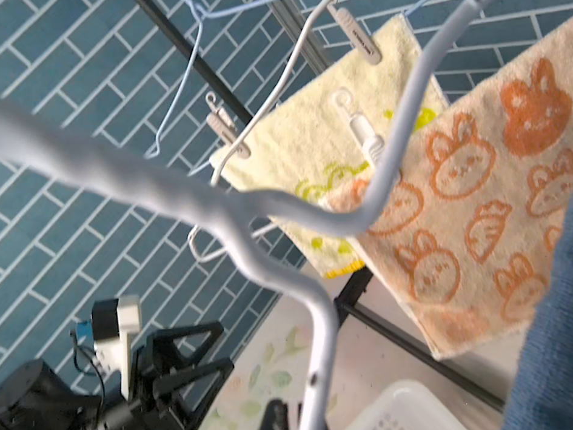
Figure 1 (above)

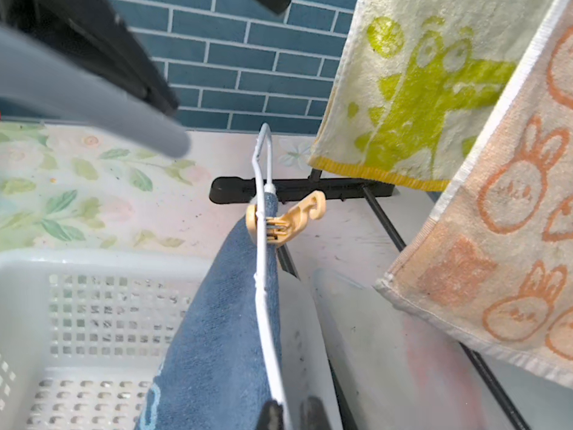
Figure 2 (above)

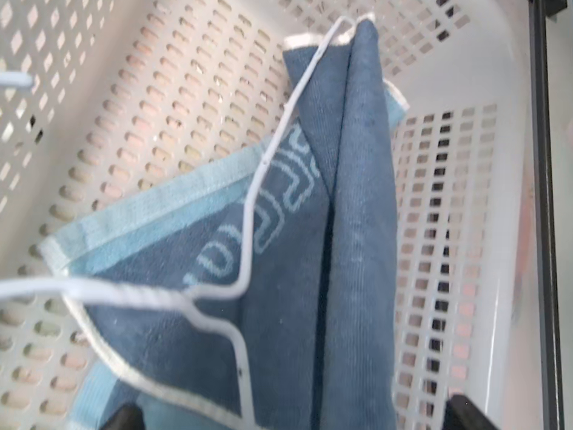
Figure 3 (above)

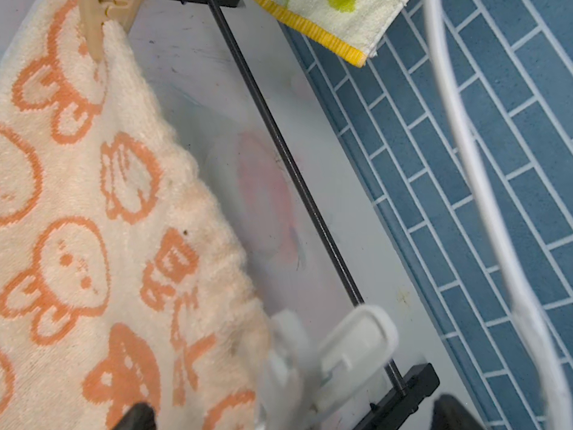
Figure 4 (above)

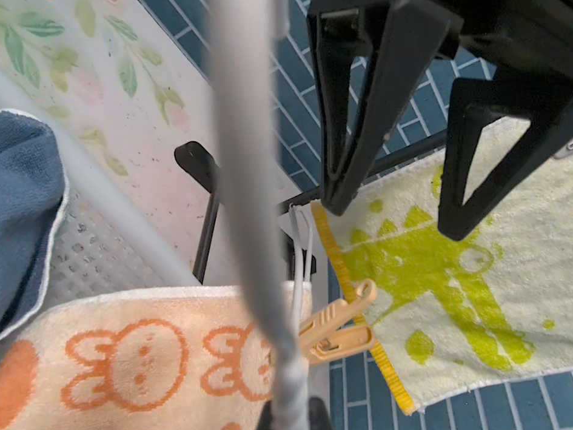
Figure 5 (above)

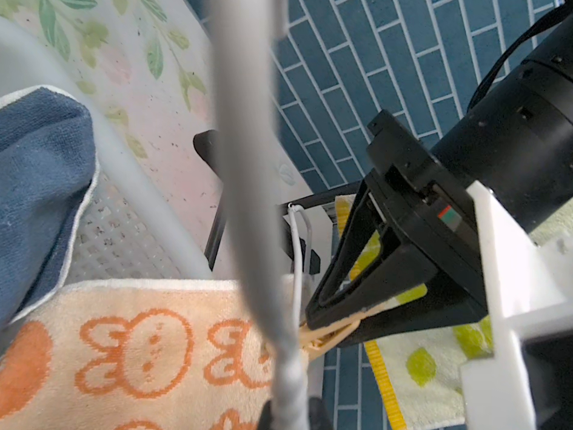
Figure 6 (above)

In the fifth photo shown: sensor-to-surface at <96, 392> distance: 16.1 centimetres.
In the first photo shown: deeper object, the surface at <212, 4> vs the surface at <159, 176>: The surface at <212, 4>.
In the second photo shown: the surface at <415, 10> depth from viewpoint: 32.9 centimetres.
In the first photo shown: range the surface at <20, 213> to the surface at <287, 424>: 68.7 centimetres.
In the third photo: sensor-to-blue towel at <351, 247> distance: 22.3 centimetres.
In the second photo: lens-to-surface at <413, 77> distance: 36.4 centimetres.
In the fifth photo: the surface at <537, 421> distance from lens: 54.0 centimetres.
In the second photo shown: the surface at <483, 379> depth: 48.4 centimetres.
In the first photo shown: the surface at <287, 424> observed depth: 8.7 centimetres.
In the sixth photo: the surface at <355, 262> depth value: 21.4 centimetres.
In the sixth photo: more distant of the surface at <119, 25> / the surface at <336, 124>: The surface at <336, 124>.
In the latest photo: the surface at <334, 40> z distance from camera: 62.9 centimetres.
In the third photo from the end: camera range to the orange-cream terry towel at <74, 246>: 21.5 centimetres.
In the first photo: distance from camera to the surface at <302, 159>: 44.9 centimetres.
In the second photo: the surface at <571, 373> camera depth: 30.8 centimetres.
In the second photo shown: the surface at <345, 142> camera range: 40.3 centimetres.
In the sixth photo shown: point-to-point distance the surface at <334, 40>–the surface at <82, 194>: 49.5 centimetres.
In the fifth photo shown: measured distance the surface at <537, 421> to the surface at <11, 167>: 62.7 centimetres.
